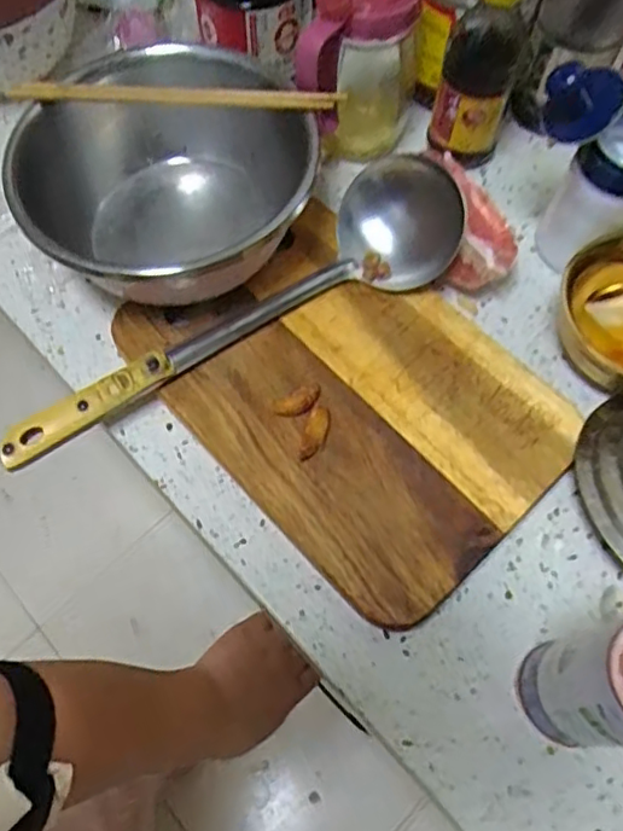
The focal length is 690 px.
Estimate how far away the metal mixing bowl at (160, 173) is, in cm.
50.0
